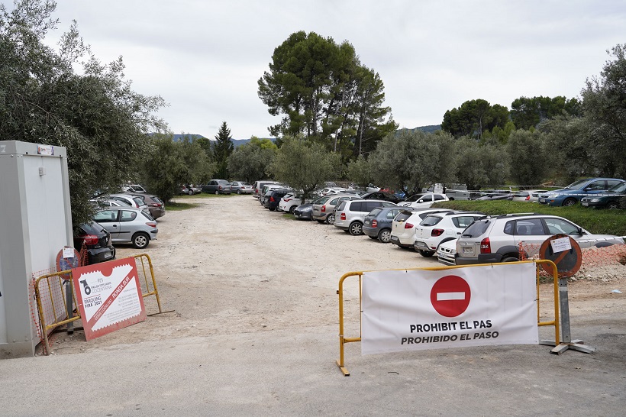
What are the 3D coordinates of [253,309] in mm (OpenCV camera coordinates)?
(-1135, 1916, 9742)

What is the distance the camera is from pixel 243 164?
70.8 meters

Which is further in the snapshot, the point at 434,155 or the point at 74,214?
the point at 434,155

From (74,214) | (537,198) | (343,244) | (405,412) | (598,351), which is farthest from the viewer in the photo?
(537,198)

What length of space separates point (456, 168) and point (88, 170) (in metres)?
28.7

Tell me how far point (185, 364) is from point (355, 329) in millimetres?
2618

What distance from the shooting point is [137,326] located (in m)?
8.60

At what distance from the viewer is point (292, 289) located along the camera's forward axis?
11586 mm

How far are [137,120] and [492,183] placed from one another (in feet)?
115

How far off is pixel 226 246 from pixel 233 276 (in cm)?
617

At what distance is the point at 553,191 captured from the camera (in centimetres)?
2764

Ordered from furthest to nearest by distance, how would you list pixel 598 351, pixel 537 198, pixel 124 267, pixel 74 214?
pixel 537 198 → pixel 74 214 → pixel 124 267 → pixel 598 351

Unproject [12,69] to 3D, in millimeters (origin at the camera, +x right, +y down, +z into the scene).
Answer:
(-5695, -2627, 9750)

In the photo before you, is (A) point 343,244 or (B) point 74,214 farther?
(A) point 343,244

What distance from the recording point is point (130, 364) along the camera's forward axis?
20.9 ft

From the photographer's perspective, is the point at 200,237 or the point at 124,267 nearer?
the point at 124,267

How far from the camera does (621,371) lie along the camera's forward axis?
5.81 m

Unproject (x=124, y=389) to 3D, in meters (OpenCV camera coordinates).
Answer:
(-2.00, 1.93, 5.47)

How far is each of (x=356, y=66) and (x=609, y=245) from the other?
159 feet

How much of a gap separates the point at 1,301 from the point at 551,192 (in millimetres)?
26593

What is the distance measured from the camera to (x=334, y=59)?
55.3m

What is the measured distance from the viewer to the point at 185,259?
16203 millimetres

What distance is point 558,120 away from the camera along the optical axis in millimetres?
34781
